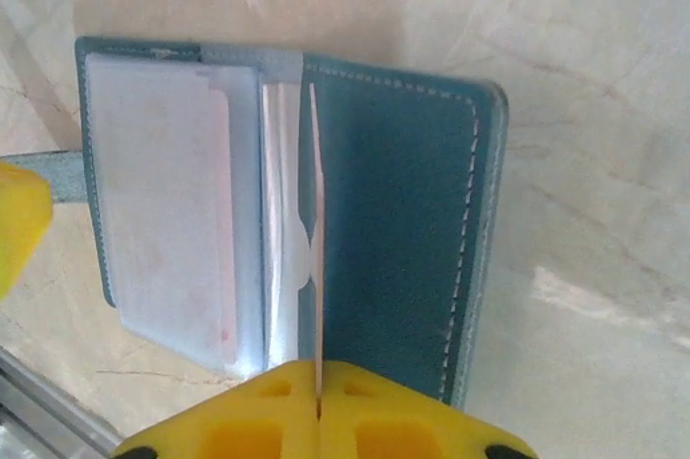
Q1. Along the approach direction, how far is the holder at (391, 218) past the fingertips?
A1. 0.034 m

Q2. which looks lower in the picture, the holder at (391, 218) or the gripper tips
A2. the gripper tips

